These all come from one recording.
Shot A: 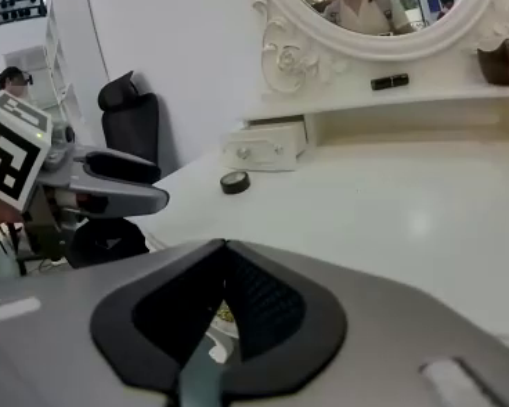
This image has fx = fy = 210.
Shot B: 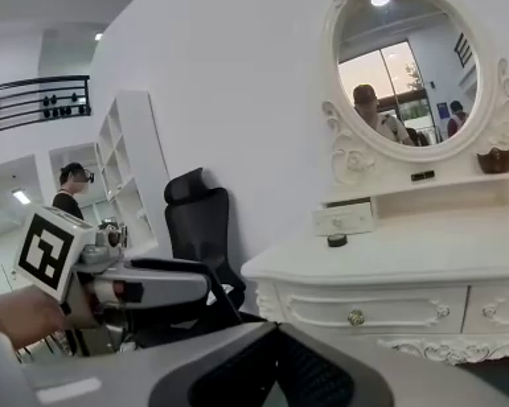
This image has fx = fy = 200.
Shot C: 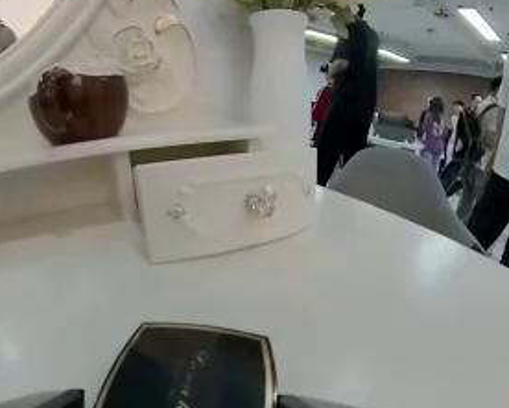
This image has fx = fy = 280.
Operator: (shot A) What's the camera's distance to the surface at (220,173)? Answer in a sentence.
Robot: The z-distance from the camera to the surface at (220,173) is 42.2 cm.
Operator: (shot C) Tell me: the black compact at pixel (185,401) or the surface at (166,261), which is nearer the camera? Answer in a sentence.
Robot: Between the black compact at pixel (185,401) and the surface at (166,261), the one more in the foreground is the black compact at pixel (185,401).
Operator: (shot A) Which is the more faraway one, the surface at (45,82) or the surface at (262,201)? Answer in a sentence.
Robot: Out of the surface at (45,82) and the surface at (262,201), the one further from the camera is the surface at (45,82).
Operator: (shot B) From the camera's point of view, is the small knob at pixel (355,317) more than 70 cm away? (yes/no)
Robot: no
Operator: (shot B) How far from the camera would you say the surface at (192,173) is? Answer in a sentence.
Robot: The image puts the surface at (192,173) at a depth of 115.9 cm.
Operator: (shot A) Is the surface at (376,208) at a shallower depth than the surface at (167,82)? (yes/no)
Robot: yes
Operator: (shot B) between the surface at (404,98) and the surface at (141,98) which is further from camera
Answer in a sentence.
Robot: Of the surface at (404,98) and the surface at (141,98), the one farther from the camera is the surface at (141,98).
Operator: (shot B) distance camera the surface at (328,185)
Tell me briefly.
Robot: The surface at (328,185) sits 75.1 cm from the camera.
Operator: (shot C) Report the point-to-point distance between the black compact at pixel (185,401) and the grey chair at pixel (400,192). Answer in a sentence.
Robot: The distance separating the black compact at pixel (185,401) and the grey chair at pixel (400,192) is roughly 86.2 cm.
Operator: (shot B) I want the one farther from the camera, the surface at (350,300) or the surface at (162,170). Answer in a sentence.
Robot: From the camera's viewpoint, the farther of the surface at (350,300) and the surface at (162,170) is the surface at (162,170).
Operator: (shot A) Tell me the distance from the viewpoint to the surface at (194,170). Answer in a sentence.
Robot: The camera sees the surface at (194,170) at a depth of 46.8 cm.
